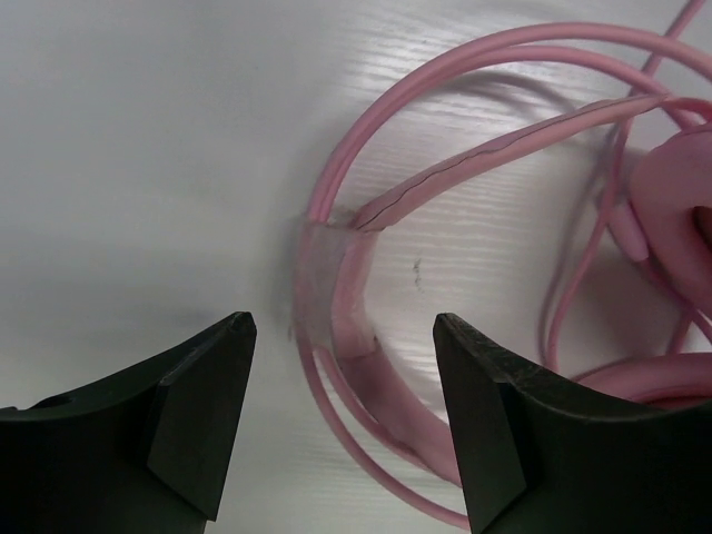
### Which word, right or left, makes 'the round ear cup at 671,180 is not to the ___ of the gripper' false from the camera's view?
right

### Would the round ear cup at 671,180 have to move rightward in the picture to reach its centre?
no

